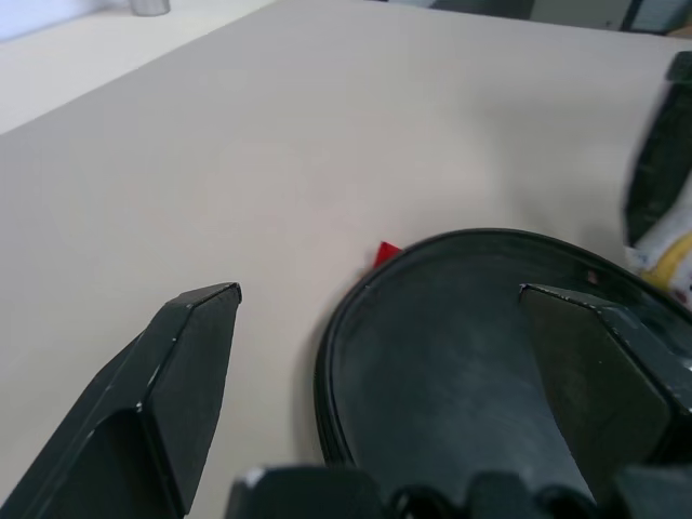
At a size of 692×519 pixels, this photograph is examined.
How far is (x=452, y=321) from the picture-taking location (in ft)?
0.661

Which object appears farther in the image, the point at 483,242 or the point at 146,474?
the point at 483,242

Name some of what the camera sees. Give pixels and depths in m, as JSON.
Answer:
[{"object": "black fabric", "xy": [433, 367], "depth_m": 0.185}]

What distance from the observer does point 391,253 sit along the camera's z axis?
22.5cm

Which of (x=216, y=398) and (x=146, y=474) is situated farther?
(x=216, y=398)

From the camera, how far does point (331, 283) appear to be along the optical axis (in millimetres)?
223

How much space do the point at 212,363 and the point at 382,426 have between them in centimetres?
10.3

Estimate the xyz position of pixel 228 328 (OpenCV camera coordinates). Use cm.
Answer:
(-2.6, 1.5, 9.4)

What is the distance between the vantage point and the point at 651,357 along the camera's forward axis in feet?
0.212

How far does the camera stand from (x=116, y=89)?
1.335ft

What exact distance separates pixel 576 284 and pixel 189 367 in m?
0.212

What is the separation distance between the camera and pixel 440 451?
0.528 ft

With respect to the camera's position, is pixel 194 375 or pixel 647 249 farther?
pixel 647 249

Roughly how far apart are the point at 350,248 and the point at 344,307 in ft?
0.194

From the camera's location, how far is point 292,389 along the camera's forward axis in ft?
0.588

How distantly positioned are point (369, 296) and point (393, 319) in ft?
0.050

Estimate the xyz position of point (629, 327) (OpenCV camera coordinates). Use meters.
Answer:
(0.047, 0.011, 0.071)

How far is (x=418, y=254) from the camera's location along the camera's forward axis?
0.722 feet
